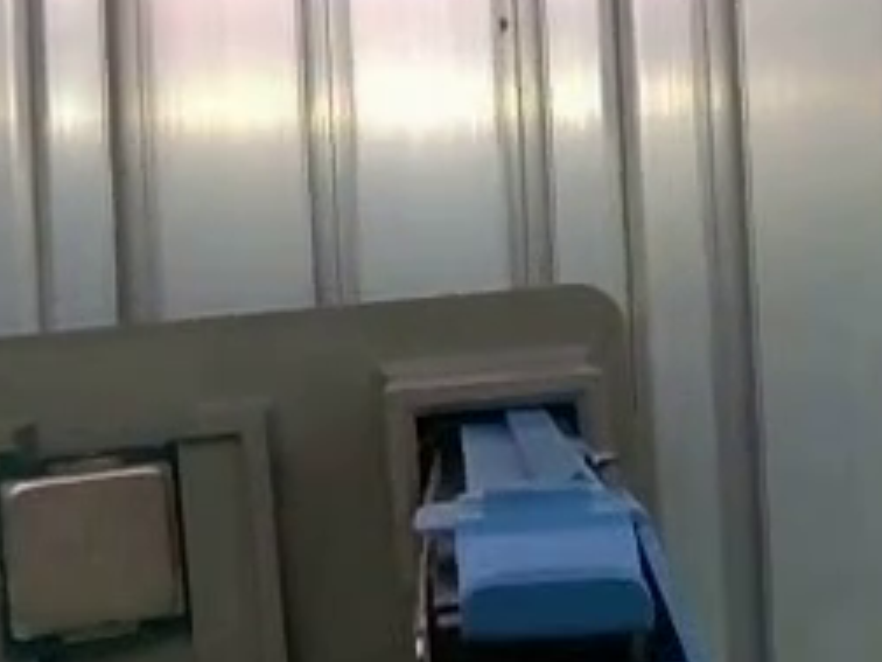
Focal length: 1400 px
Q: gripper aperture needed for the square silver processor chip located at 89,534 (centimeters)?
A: Approximately 3.2 centimeters.
